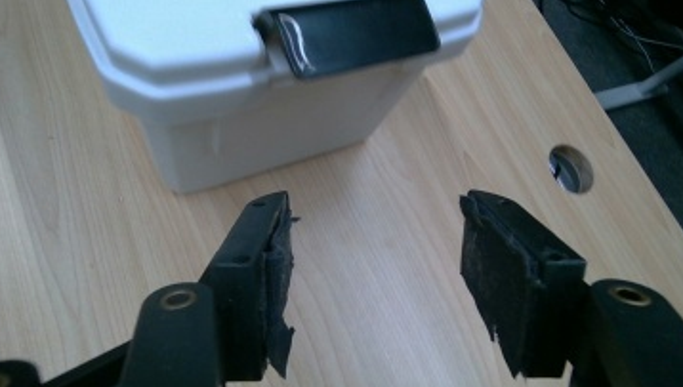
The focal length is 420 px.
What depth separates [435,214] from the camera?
0.32 metres

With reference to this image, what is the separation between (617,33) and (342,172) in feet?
5.78

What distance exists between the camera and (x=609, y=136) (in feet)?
1.32

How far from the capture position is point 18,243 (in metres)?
0.23

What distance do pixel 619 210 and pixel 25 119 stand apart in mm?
466

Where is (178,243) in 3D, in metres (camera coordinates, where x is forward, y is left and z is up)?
(0.258, 0.101, -0.031)

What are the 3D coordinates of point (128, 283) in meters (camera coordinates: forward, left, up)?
(0.242, 0.125, -0.053)

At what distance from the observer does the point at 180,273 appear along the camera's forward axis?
25.2cm

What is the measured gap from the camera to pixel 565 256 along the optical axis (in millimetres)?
71

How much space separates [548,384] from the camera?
0.965 ft

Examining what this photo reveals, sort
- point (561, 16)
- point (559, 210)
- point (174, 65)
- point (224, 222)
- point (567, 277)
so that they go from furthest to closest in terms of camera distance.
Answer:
1. point (561, 16)
2. point (559, 210)
3. point (224, 222)
4. point (174, 65)
5. point (567, 277)

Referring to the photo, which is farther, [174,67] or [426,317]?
[426,317]

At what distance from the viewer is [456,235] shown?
316 mm

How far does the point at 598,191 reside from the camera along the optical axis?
0.37 metres

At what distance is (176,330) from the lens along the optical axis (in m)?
0.06

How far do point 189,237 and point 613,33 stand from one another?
1.85 m

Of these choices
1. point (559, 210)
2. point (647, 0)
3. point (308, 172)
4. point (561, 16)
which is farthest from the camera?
point (647, 0)

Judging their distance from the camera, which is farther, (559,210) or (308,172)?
(559,210)

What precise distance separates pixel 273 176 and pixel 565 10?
1670 millimetres

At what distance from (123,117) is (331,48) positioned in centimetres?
18.7

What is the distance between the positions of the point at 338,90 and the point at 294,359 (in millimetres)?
162

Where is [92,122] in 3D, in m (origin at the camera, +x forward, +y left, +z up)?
(0.268, 0.162, 0.046)

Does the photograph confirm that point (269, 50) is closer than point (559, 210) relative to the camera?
Yes
